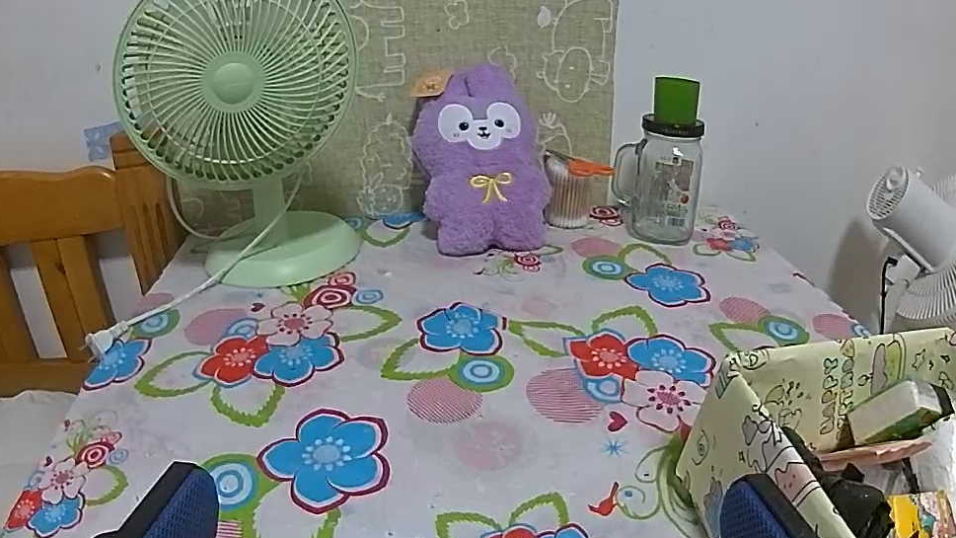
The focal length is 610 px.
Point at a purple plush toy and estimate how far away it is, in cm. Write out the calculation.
Position in the image: (488, 191)
Endpoints: (426, 171), (536, 151)
Size in the image = √((536 - 426)² + (171 - 151)²) = 112 px
True size ≈ 12.2 cm
Depth = focal length × true size / size in the image = 610 × 12.2 / 112 = 66.4 cm
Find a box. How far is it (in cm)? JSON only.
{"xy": [801, 387], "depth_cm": 30.3}
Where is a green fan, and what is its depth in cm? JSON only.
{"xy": [237, 52], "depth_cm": 44.2}
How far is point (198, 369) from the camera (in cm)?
45.8
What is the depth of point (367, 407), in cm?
42.1
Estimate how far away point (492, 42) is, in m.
0.687
